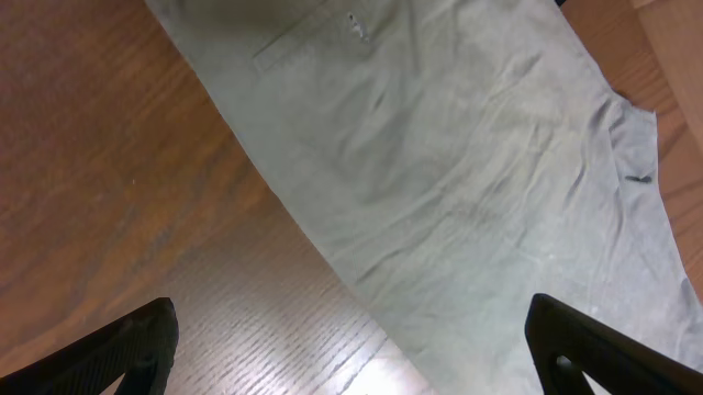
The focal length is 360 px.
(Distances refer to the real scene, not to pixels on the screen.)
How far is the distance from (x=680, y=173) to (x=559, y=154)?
0.157 metres

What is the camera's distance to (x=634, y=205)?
0.324m

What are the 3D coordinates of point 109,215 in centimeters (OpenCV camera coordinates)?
(-16.1, 1.3, 23.8)

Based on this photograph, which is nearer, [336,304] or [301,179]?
[301,179]

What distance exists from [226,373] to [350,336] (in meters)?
0.097

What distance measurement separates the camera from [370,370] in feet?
0.946

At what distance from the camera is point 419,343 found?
294 mm

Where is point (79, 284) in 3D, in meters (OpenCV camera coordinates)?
(-0.181, 0.060, 0.238)

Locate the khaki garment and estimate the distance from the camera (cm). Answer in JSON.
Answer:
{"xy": [461, 188], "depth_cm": 26.9}

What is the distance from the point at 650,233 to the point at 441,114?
0.254 meters

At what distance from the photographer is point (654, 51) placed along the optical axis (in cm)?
32.3

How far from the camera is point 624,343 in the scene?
67 millimetres

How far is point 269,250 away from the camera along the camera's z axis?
26.3 centimetres

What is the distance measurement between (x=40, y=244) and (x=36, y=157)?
57 millimetres

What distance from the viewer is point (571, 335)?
0.075 meters

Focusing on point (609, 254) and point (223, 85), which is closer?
point (223, 85)

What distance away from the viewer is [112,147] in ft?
0.772

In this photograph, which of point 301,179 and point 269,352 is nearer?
point 301,179
